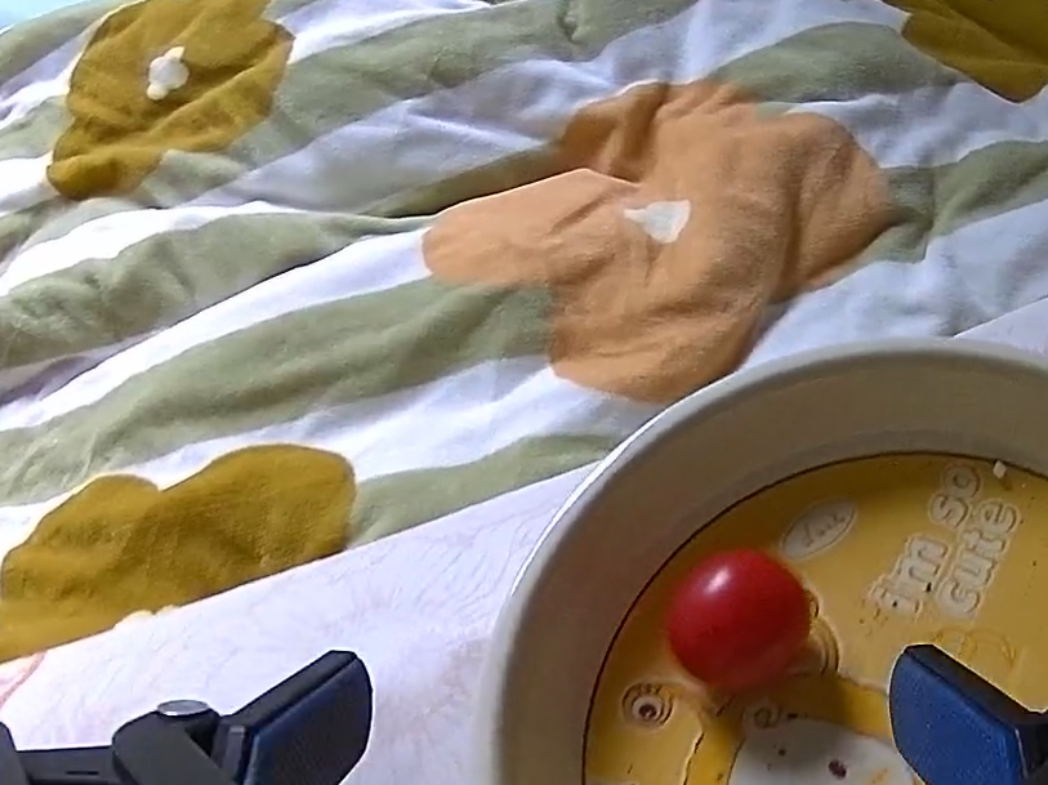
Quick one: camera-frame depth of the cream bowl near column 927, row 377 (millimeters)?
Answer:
Its depth is about 238 millimeters.
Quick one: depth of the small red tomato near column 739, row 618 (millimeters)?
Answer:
Its depth is about 208 millimeters.
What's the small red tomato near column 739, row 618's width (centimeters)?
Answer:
Approximately 3.3 centimeters.
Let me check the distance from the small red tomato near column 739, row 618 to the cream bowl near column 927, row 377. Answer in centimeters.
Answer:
Just about 8.2 centimeters.
